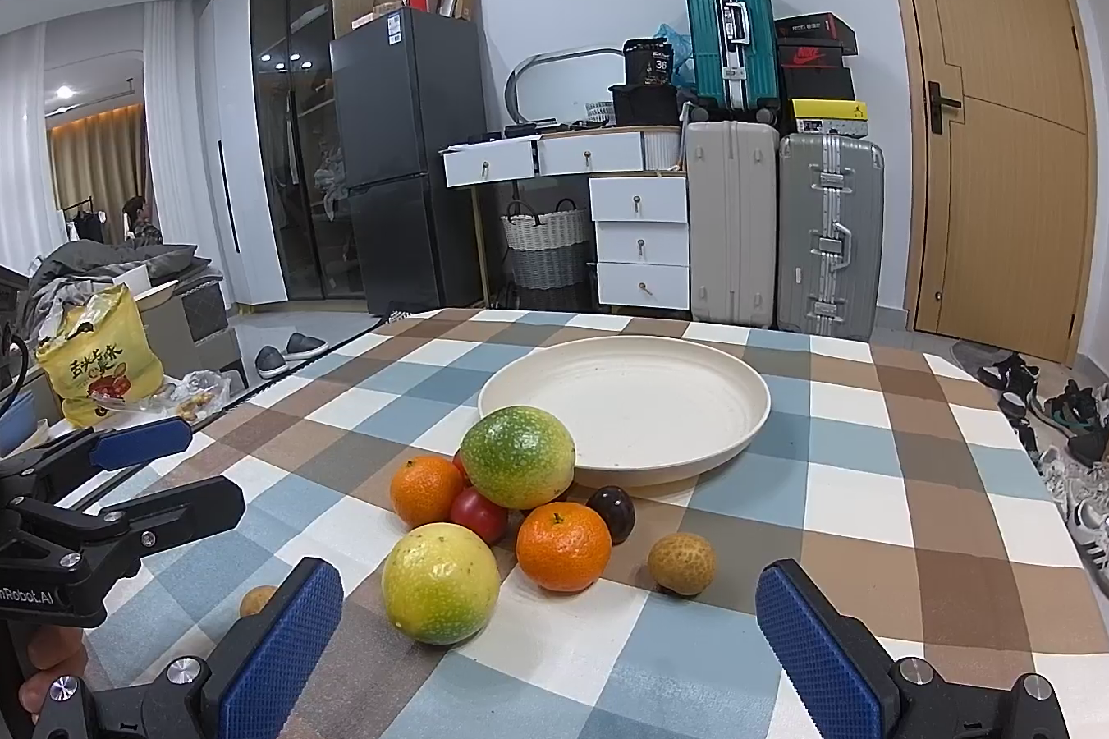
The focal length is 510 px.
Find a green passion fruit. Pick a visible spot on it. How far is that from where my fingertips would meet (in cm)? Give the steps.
Where the fingertips would meet: at (553, 564), depth ≈ 12.9 cm
Green passion fruit: at (518, 456), depth ≈ 24.3 cm
Forward = object depth − fingertip depth = 24.3 − 12.9 = 11.4 cm
Right of the fingertips ≈ -1.6 cm
Down from the fingertips ≈ -2.1 cm
Distance = √(forward² + right² + down²) = √(11.4² + (-1.6)² + (-2.1)²) = 11.7 cm
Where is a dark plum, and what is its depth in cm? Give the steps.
Location: (612, 511)
Edge pixels: (599, 489), (630, 534)
Apparent size = √((630 − 599)² + (534 − 489)²) = 55 px
Physical size ≈ 3.0 cm
Depth = focal length × physical size ÷ apparent size = 510 × 3.0 ÷ 55 = 27.8 cm
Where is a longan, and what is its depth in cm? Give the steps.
Location: (680, 563)
Edge pixels: (658, 588), (706, 540)
Apparent size = √((706 − 658)² + (588 − 540)²) = 68 px
Physical size ≈ 3.2 cm
Depth = focal length × physical size ÷ apparent size = 510 × 3.2 ÷ 68 = 24.0 cm
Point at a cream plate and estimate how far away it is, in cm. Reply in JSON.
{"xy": [698, 383], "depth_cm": 42.9}
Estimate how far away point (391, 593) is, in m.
0.196
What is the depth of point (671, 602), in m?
0.233
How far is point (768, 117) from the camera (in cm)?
146.3
